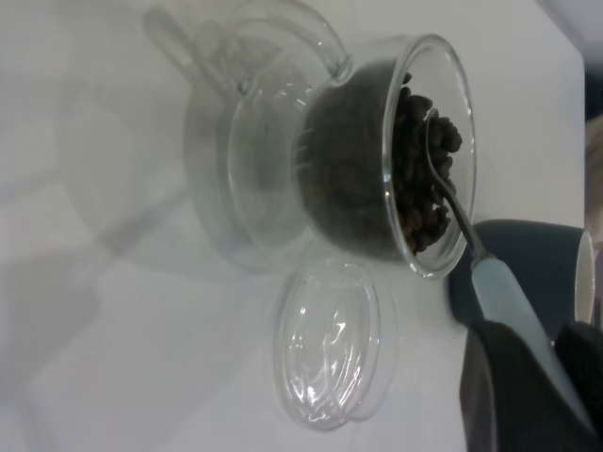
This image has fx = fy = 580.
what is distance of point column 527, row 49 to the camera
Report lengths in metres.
about 0.631 m
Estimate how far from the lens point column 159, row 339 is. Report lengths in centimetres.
about 21.3 cm
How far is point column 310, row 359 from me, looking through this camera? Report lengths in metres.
about 0.291 m
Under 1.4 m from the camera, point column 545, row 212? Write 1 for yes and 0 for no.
1
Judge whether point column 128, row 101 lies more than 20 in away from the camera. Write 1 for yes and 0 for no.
0
